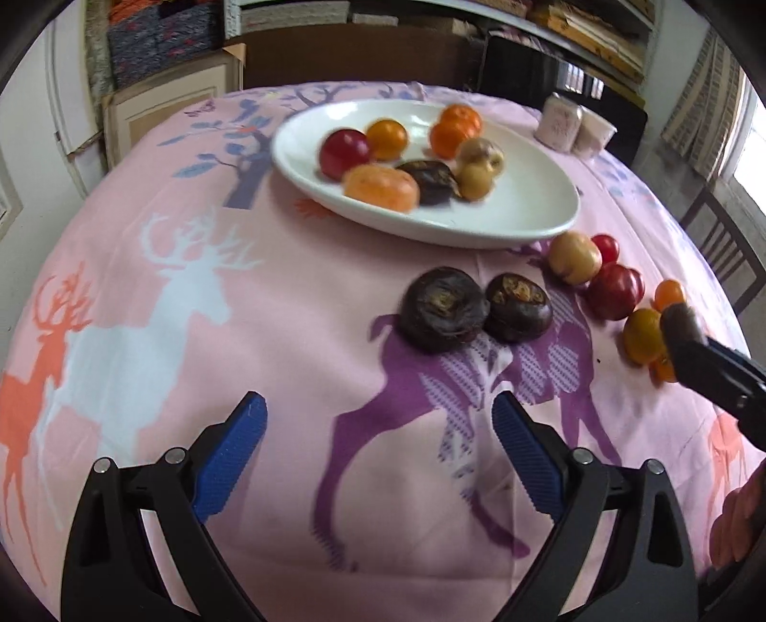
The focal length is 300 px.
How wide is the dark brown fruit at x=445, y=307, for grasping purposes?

0.043 m

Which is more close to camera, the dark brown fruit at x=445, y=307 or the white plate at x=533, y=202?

the dark brown fruit

